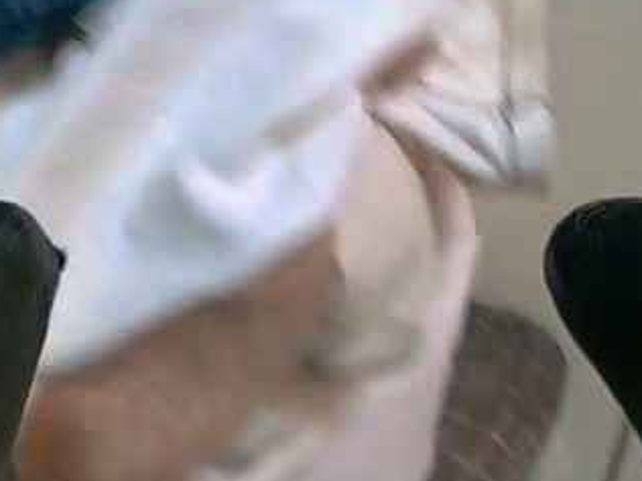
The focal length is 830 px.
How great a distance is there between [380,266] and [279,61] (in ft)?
0.19

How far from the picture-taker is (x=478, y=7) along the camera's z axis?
9.12 inches

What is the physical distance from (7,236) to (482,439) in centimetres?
38.4

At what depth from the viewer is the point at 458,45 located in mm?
222

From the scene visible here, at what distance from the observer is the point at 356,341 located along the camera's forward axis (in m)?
0.23

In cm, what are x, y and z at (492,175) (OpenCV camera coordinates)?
(4.5, -1.7, 22.1)

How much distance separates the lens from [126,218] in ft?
0.62

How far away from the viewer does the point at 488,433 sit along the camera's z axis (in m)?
0.45

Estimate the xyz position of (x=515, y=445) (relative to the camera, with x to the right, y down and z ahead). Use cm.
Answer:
(10.2, 10.8, 45.3)

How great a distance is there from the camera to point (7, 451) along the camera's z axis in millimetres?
87

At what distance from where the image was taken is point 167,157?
0.616 feet

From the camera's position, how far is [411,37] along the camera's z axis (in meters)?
0.20

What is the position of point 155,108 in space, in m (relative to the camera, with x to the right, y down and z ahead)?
(-0.039, -0.031, 0.189)

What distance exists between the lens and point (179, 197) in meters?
0.19
